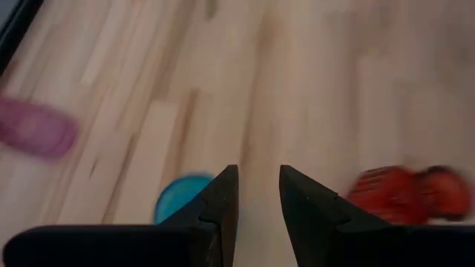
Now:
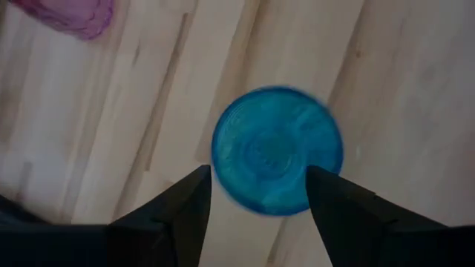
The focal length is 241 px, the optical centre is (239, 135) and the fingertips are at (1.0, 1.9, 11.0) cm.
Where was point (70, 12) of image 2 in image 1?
[41, 140]
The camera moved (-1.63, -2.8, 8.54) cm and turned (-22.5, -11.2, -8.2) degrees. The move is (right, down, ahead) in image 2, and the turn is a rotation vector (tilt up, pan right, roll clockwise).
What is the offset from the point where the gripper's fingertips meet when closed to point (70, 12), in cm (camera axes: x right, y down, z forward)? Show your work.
Match in image 1: (41, 140)
Lens distortion: small
Corrected for the turn = (41, 140) rotated by (22.5, 11.2, 8.2) degrees = (104, 22)
Parallax in x = 104 - 70 = 34 px
Pixels from centre = 104 - 239 = -135 px
Depth = (focal length × move right - pixels from centre × move ahead) / parallax = (241 × (-1.63) - (-135) × 8.54) / 34 = (-392.83 - (-1152.9)) / 34 = 760.07 / 34 = 22.4 cm
Right of the camera ≈ -15.9 cm
Down from the camera ≈ -11.7 cm
Offset = (right, down, depth) - fingertips = (-15.9, -11.7, 22.4) - (1.0, 1.9, 11.0) = (-16.9, -13.6, 11.4) cm
Would the fingertips close on that exact spot? no
